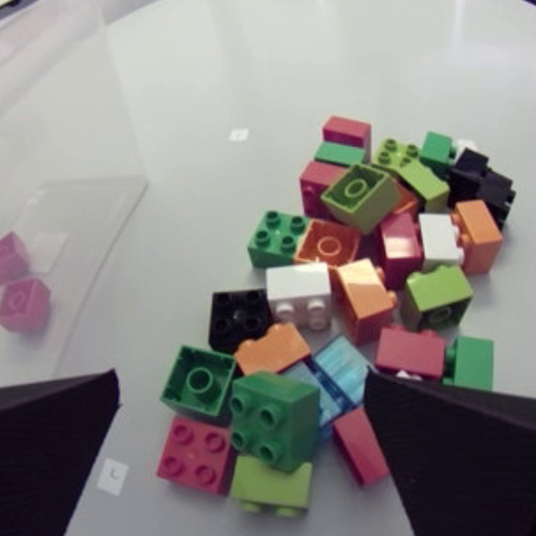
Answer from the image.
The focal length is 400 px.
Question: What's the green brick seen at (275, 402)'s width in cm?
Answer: 3.7 cm.

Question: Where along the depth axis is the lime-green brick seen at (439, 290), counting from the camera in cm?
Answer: 17.9 cm.

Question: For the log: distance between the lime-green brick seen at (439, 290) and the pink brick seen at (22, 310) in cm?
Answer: 22.0 cm.

